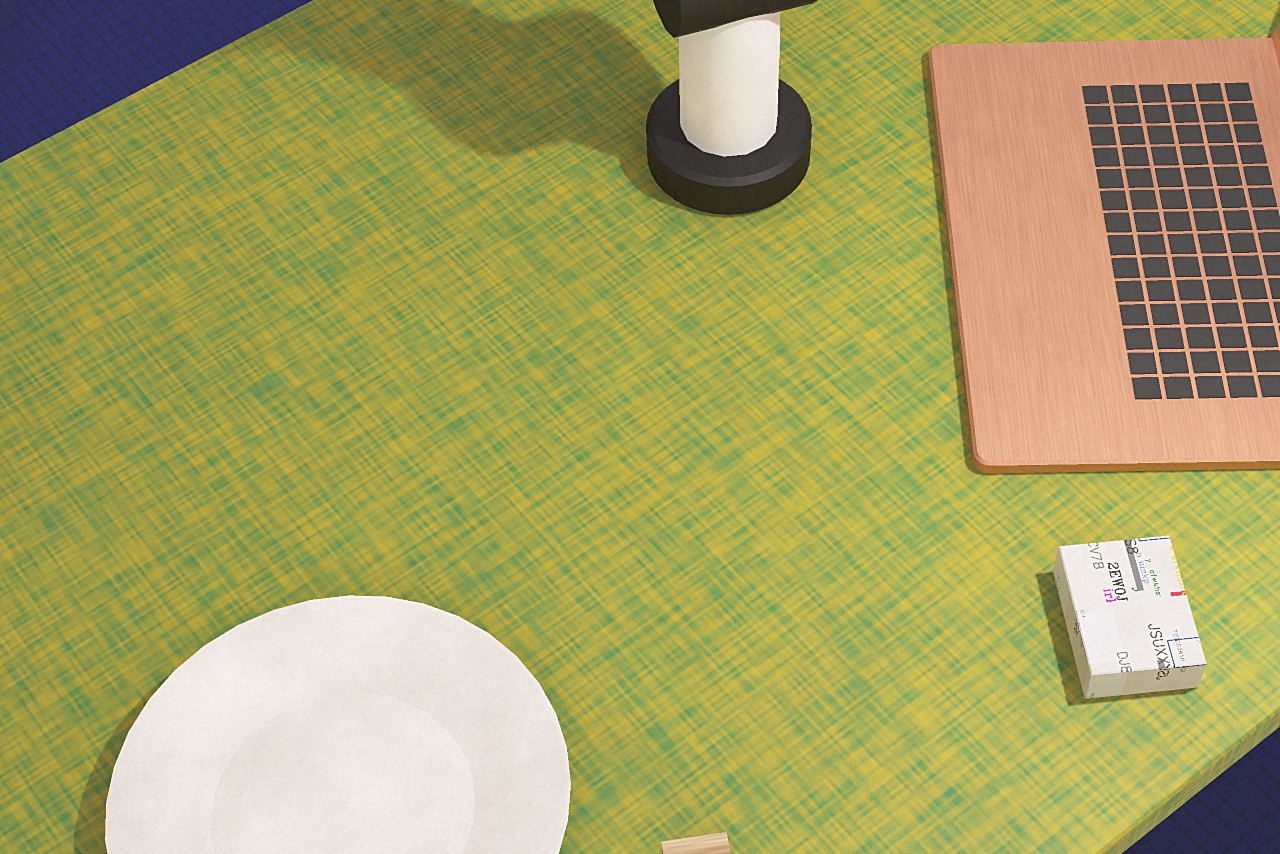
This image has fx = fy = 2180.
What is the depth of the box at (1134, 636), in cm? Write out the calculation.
Real span ≈ 8.8 cm
Edge pixels: (1110, 541), (1148, 691)
Span in the image = √((1148 − 1110)² + (691 − 541)²) = 155 px
Distance from the camera = focal length × real span ÷ span in the image = 2180 × 8.8 ÷ 155 = 123.8 cm
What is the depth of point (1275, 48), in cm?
148.2
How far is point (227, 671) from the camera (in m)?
1.212
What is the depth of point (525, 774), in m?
1.171
